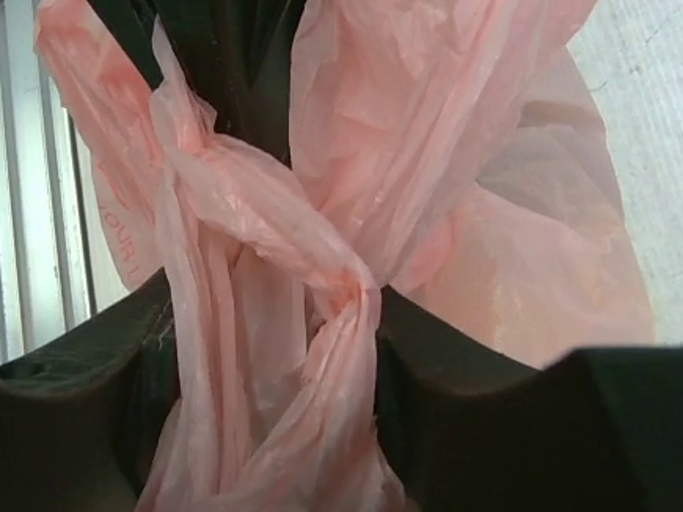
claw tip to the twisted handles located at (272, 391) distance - 0.05 m
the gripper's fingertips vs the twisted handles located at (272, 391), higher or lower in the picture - higher
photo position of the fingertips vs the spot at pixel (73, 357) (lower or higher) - higher
